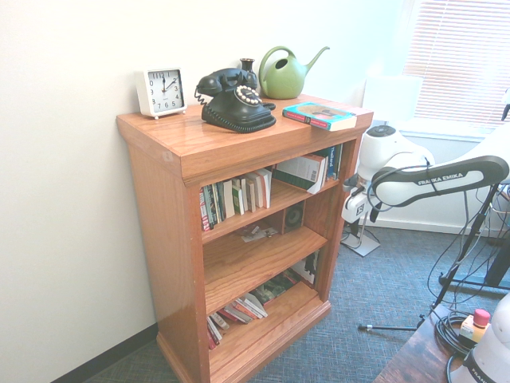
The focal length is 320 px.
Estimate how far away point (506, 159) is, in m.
0.571
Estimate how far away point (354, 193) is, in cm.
85.3
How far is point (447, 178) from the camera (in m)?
0.627
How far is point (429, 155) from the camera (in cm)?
74.9
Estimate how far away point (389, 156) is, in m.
0.783
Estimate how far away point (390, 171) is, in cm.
70.4
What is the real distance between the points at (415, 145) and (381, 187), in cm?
14.8
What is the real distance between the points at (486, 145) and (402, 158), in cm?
16.8
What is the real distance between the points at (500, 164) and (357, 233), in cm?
45.2
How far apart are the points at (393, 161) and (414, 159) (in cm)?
4.6
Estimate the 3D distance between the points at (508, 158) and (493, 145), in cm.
3.3
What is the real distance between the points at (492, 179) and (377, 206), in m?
0.394
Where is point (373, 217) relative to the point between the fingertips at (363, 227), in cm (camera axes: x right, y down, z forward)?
3.1, -3.2, 0.3
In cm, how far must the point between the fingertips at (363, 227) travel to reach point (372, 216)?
4.5
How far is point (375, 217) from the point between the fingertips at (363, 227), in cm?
4.9
